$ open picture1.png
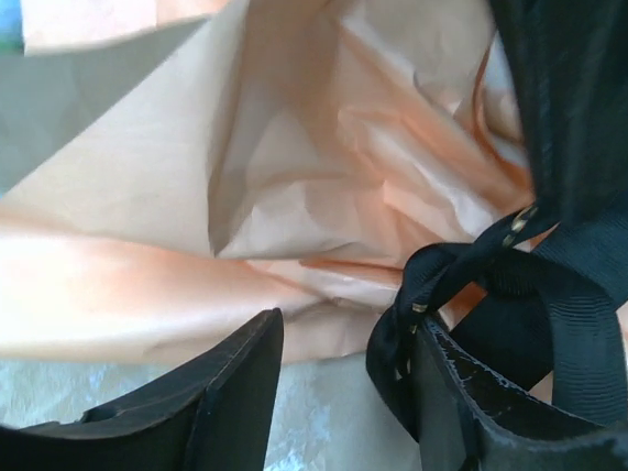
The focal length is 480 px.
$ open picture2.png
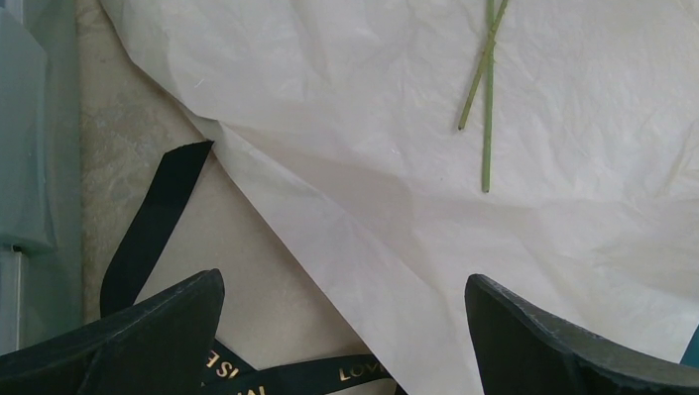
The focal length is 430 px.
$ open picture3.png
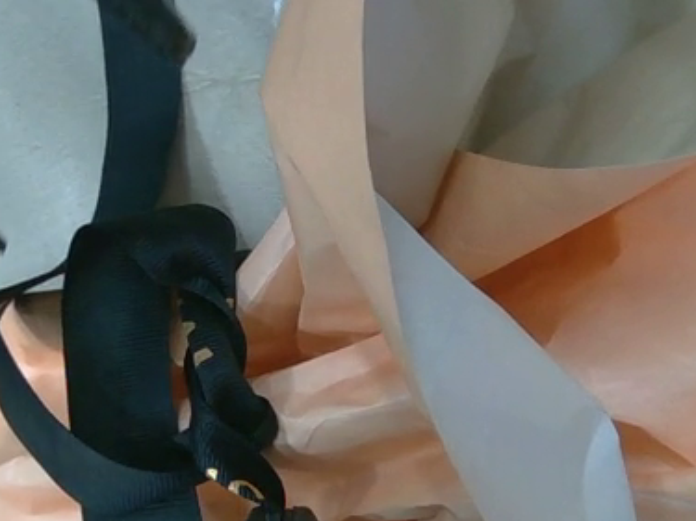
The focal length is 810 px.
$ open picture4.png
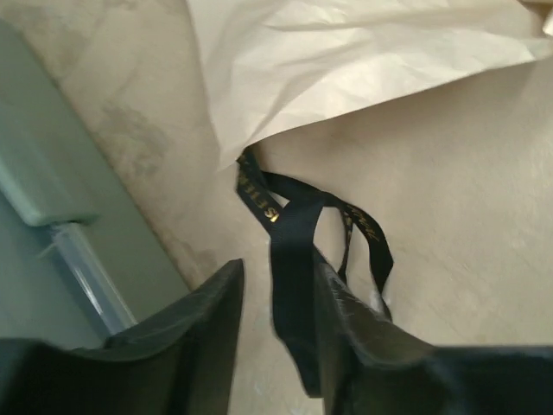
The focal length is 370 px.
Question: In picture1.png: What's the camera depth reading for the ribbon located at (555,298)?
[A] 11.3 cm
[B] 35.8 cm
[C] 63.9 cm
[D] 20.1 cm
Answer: A

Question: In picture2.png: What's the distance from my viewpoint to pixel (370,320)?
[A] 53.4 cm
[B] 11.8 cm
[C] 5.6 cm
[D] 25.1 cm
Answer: D

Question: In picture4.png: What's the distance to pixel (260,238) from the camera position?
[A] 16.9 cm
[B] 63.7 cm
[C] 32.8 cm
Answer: C

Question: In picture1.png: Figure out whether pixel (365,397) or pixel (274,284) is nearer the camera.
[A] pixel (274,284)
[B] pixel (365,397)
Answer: A

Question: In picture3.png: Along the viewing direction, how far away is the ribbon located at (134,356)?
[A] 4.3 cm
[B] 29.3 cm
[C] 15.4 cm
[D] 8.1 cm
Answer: C

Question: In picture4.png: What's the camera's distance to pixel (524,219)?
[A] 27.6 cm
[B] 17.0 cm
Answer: A

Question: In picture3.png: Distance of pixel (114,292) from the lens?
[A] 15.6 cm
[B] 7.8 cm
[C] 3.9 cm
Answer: A

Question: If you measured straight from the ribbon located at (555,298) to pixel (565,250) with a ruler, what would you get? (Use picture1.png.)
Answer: 1.3 cm.

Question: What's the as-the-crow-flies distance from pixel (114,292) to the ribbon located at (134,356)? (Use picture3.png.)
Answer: 1.3 cm.

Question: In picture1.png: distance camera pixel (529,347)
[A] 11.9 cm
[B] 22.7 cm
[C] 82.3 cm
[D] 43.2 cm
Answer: A

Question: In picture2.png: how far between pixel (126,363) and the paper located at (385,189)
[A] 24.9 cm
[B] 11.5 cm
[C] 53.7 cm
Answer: A

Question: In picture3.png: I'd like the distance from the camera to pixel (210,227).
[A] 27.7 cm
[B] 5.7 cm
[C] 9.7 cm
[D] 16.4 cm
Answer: D

